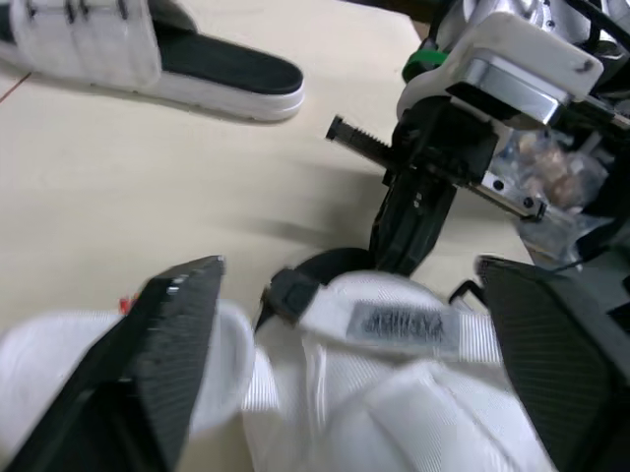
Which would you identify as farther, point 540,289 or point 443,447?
point 443,447

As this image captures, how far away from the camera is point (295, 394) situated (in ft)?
0.44

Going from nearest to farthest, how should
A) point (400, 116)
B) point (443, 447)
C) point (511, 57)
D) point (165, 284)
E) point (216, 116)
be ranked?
point (165, 284)
point (443, 447)
point (511, 57)
point (400, 116)
point (216, 116)

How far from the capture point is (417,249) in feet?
0.64

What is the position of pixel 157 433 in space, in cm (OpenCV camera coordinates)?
(-2.6, 3.2, 6.3)

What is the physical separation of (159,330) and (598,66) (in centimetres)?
16.7

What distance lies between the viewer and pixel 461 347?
0.428 ft

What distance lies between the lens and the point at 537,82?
0.14 metres

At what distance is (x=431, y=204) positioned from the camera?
19.8 centimetres

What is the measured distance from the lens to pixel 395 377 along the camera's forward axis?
125 mm

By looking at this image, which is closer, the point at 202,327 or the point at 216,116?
the point at 202,327

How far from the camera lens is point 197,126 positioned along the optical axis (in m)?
0.30

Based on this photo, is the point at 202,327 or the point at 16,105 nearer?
the point at 202,327

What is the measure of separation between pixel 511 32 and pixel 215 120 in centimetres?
23.1

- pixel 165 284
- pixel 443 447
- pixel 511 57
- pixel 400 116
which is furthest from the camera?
pixel 400 116

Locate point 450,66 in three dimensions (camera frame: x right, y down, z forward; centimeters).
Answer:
(6.1, -7.9, 17.4)

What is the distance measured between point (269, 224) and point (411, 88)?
0.12 meters

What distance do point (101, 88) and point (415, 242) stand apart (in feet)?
0.91

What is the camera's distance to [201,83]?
0.30m

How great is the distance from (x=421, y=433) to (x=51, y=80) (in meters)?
0.36

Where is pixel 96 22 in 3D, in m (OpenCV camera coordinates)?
(-0.159, -0.156, 0.272)

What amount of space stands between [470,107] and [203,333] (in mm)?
164

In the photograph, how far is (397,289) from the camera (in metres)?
0.16
